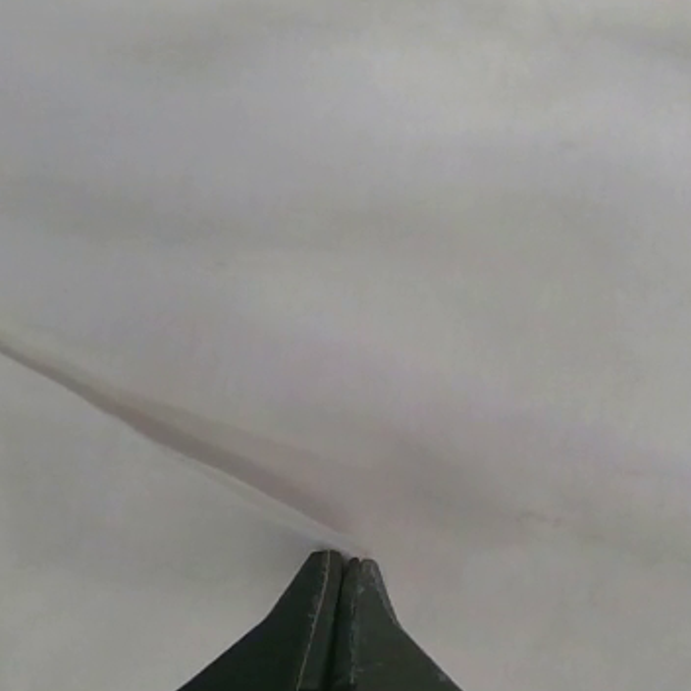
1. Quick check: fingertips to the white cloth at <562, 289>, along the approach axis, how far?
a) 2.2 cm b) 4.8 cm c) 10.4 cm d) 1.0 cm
b
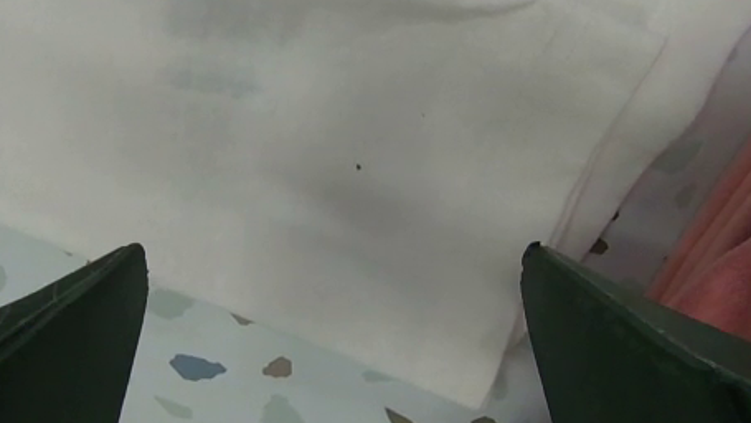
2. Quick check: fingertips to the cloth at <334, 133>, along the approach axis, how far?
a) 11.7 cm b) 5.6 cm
b
